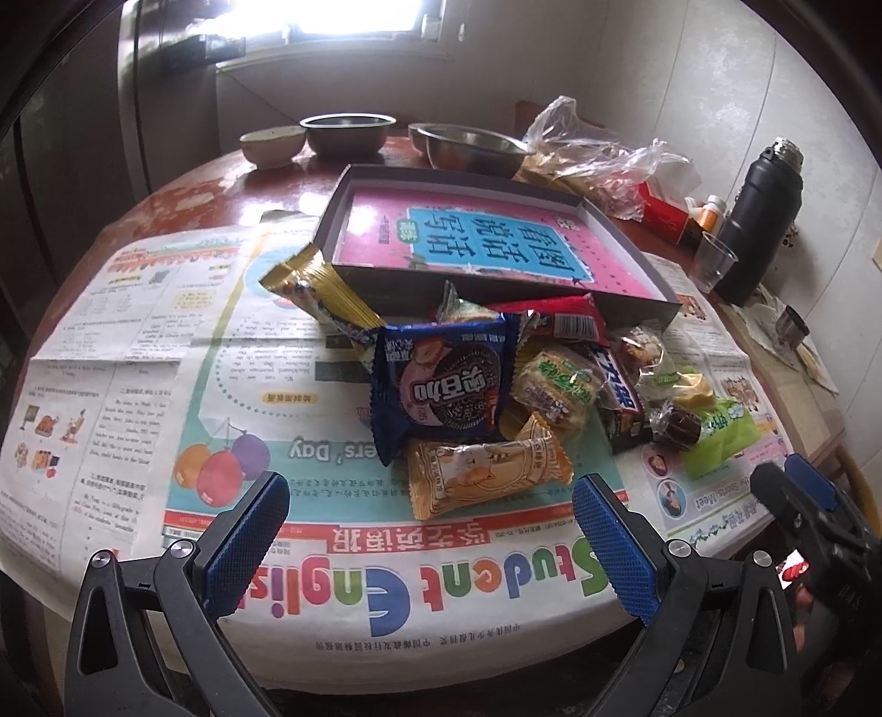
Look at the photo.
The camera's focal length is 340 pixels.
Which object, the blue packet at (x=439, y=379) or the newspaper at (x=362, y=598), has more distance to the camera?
the blue packet
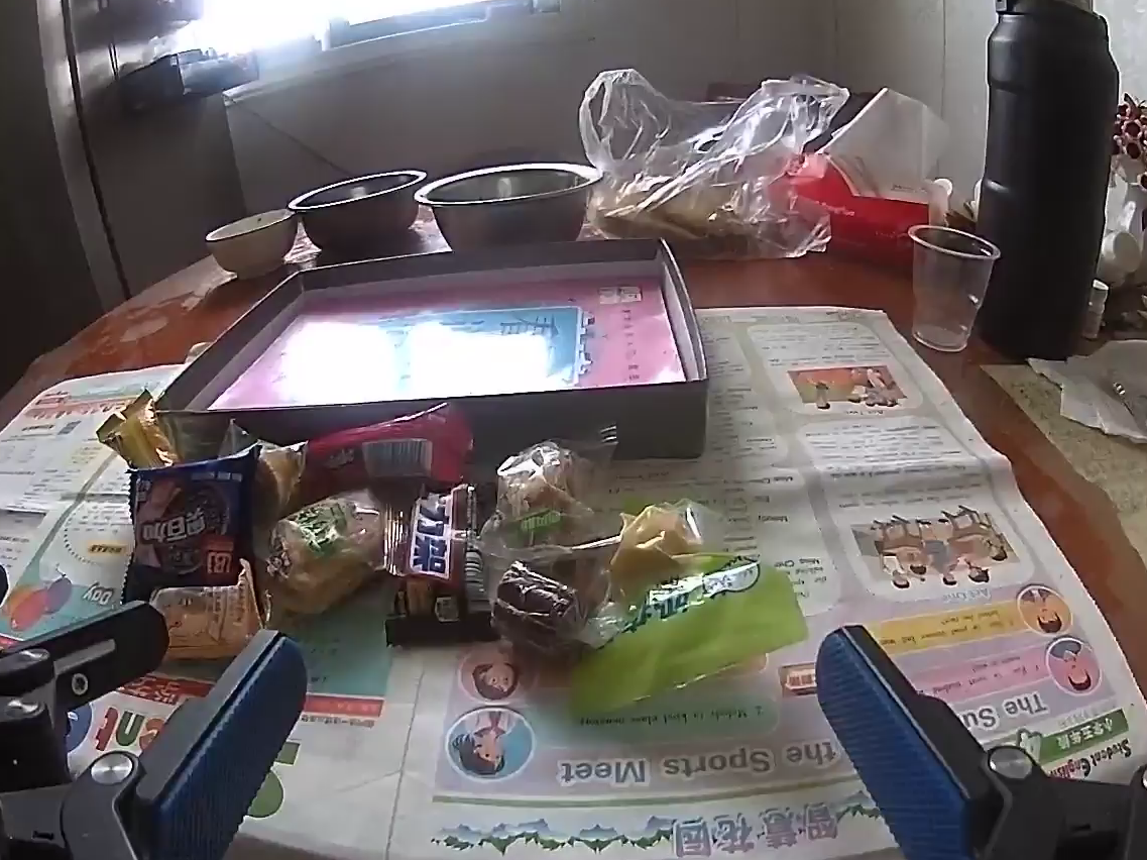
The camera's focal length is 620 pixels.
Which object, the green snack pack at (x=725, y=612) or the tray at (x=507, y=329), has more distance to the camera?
the tray
